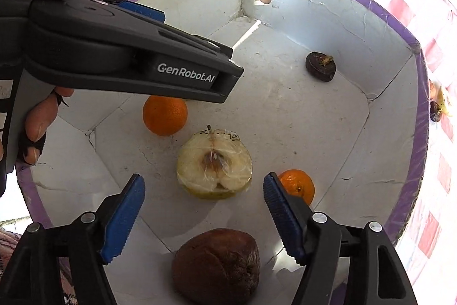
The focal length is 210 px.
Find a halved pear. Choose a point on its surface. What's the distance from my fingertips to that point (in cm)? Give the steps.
Where the fingertips would meet: at (206, 182), depth ≈ 12.9 cm
Halved pear: at (213, 168), depth ≈ 16.2 cm
Forward = object depth - fingertip depth = 16.2 - 12.9 = 3.3 cm
Right of the fingertips ≈ 0.6 cm
Down from the fingertips ≈ -0.3 cm
Straight-line distance = √(forward² + right² + down²) = √(3.3² + 0.6² + (-0.3)²) = 3.4 cm
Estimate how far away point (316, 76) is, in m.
0.222
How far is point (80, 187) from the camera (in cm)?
14.8
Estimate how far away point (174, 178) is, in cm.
19.5
